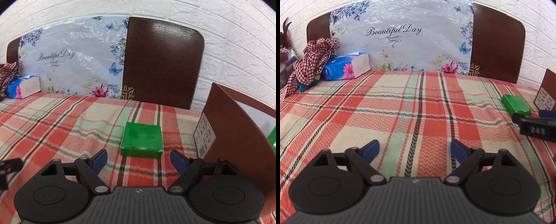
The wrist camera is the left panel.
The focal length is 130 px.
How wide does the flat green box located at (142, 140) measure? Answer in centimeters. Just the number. 5.9
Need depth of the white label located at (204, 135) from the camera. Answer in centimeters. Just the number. 17.4
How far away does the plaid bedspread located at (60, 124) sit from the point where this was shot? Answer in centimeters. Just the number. 21.2
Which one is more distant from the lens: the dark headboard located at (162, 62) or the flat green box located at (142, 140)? dark headboard
